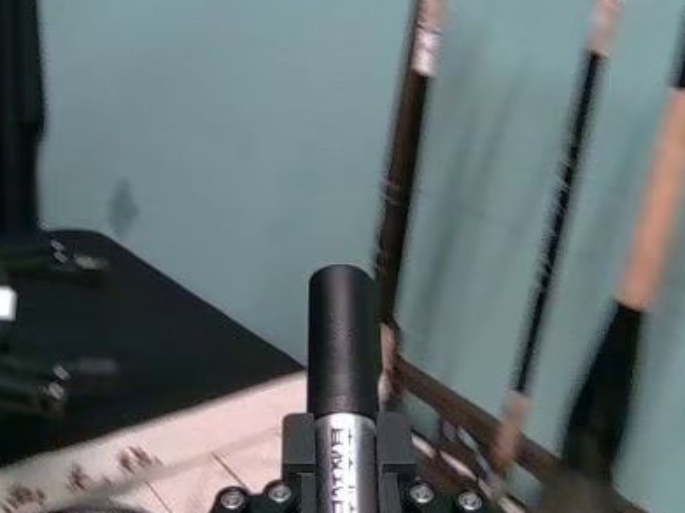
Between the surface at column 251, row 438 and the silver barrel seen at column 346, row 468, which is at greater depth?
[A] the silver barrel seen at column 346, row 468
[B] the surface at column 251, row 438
[B]
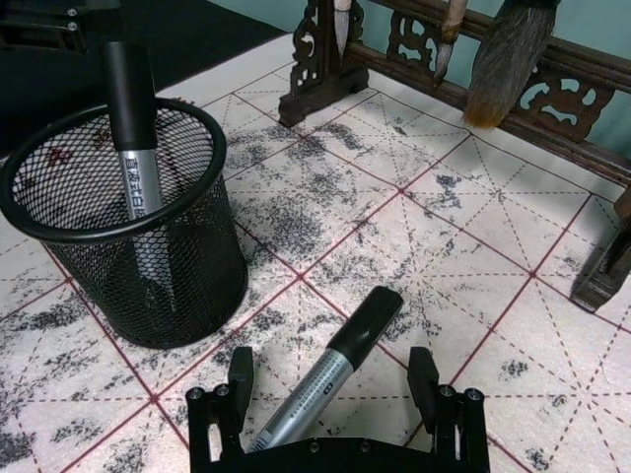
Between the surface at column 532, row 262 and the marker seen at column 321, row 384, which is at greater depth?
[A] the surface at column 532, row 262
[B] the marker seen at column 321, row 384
[A]
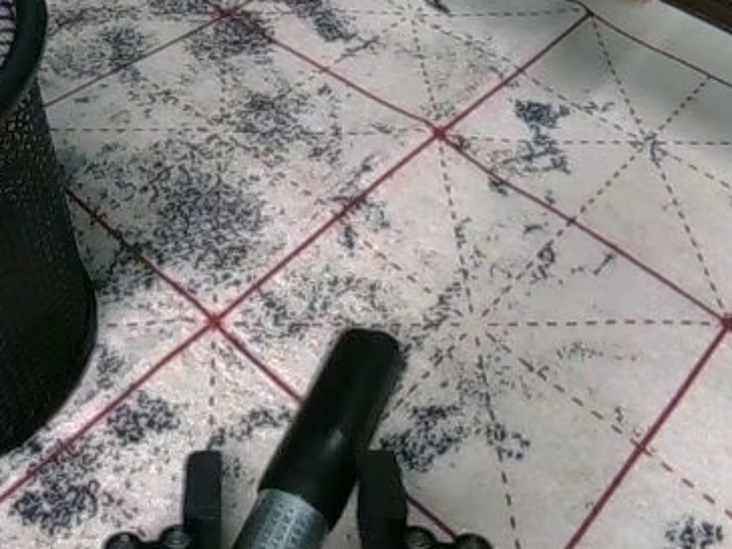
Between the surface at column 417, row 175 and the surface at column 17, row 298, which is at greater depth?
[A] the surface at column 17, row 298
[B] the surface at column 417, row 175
[B]
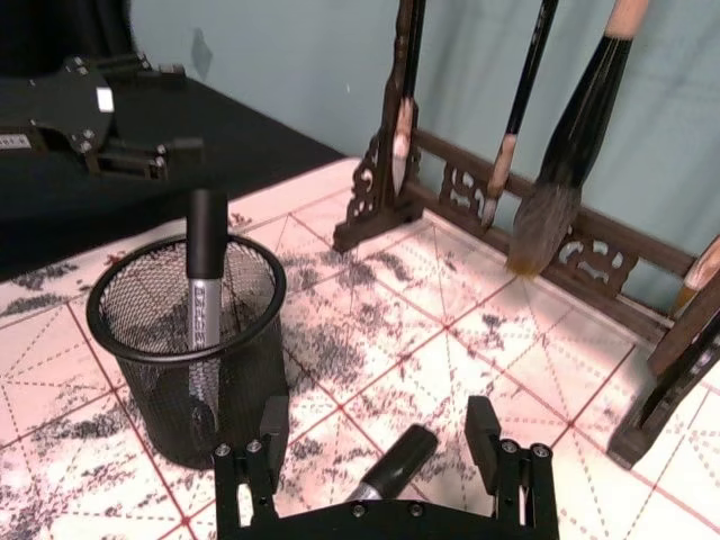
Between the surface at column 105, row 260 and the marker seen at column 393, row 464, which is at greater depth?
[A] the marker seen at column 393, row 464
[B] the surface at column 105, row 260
[B]
